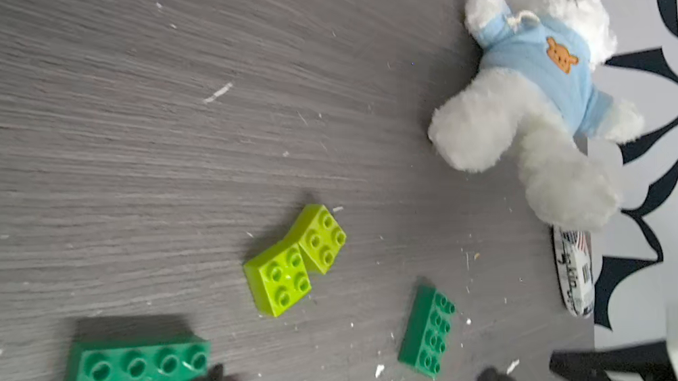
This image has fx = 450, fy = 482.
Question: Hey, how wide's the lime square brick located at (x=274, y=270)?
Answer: 0.036 m

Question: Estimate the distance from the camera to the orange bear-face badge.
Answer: 0.462 m

